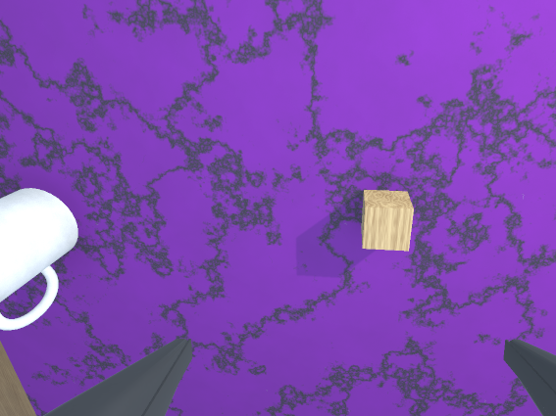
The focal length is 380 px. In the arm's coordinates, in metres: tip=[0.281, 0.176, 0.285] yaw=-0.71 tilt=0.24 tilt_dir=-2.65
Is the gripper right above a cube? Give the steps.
Cube: pixel (386, 220)
Where the gripper would land: (350, 147)
Error right in the picture ≈ 0.032 m
Error up in the picture ≈ -0.051 m
Picture right, in the arm's axes = (cos(yaw), sin(yaw)) = (cos(-0.71), sin(-0.71)) = (0.758, -0.652)
Picture up, in the arm's axes = (-sin(yaw), cos(yaw)) = (0.652, 0.758)
Move = error right × picture right + error up × picture up = 0.032 × (0.758, -0.652) + (-0.051) × (0.652, 0.758) = (-0.009, -0.060) m
Target = tip + move = (0.281, 0.176) + (-0.009, -0.060) = (0.272, 0.116) m
Length of the move = √((-0.009)² + (-0.060)²) = 0.061 m
Lined up (within 0.02 m)? 0.061 ≥ 0.02, so no
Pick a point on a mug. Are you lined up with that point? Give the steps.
Mug: pixel (31, 246)
Where the gripper would land: (350, 147)
Error right in the picture ≈ -0.286 m
Error up in the picture ≈ -0.082 m
Picture right, in the arm's axes = (cos(yaw), sin(yaw)) = (cos(-0.71), sin(-0.71)) = (0.758, -0.652)
Picture up, in the arm's axes = (-sin(yaw), cos(yaw)) = (0.652, 0.758)
Move = error right × picture right + error up × picture up = -0.286 × (0.758, -0.652) + (-0.082) × (0.652, 0.758) = (-0.270, 0.124) m
Target = tip + move = (0.281, 0.176) + (-0.270, 0.124) = (0.011, 0.300) m
Length of the move = √((-0.270)² + 0.124²) = 0.297 m
Lined up (within 0.02 m)? 0.297 ≥ 0.02, so no
